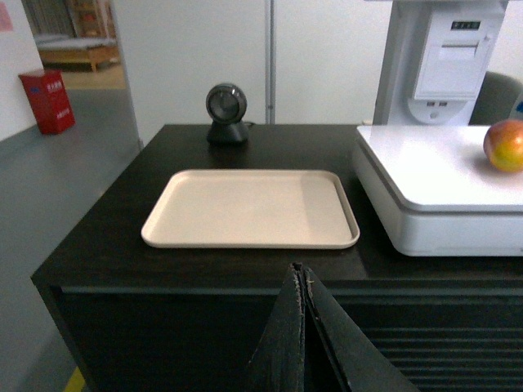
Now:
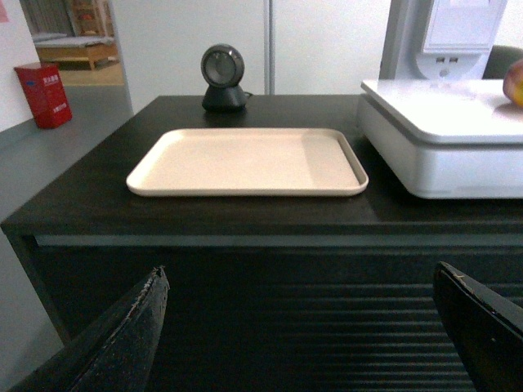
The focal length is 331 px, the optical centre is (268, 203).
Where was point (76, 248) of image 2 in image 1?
[98, 296]
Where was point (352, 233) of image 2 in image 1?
[344, 287]
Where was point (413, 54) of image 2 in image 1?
[406, 98]
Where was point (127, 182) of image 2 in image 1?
[142, 233]
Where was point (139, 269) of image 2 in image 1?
[154, 314]
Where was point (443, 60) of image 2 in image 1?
[433, 104]
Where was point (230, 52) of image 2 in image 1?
[233, 91]
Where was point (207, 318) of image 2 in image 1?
[214, 356]
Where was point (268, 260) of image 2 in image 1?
[269, 309]
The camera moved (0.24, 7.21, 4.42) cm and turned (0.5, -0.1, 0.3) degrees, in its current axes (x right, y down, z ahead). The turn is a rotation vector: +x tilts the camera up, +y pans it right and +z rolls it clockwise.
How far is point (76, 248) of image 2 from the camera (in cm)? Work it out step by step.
Same point in image 1: (98, 296)
Lens distortion: small
Without the rotation = (98, 296) rotated by (-0.5, 0.1, -0.3) degrees = (99, 300)
Shift in y = 300 - 248 = 52 px
Pixels from centre = 300 - 203 = 97 px
Depth = (focal length · move down - pixels from centre · move ahead) / shift = (331 · 7.21 - 97 · 4.42) / 52 = (2386.51 - 428.74) / 52 = 1957.77 / 52 = 37.6 cm
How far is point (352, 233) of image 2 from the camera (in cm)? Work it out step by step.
Same point in image 1: (344, 287)
Lens distortion: small
Without the rotation = (344, 287) rotated by (-0.5, 0.1, -0.3) degrees = (345, 290)
Shift in y = 290 - 233 = 57 px
Pixels from centre = 290 - 203 = 87 px
Depth = (focal length · move down - pixels from centre · move ahead) / shift = (331 · 7.21 - 87 · 4.42) / 57 = (2386.51 - 384.54) / 57 = 2001.97 / 57 = 35.1 cm
